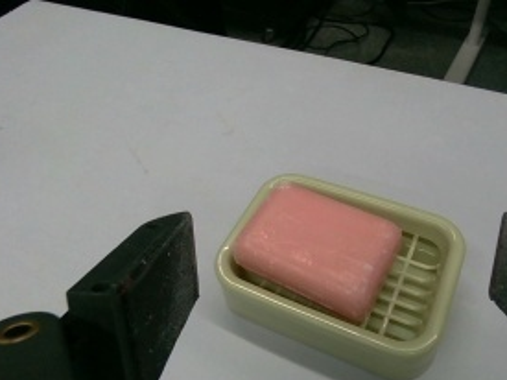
Measured end to end, the pink soap bar is approximately 74mm.
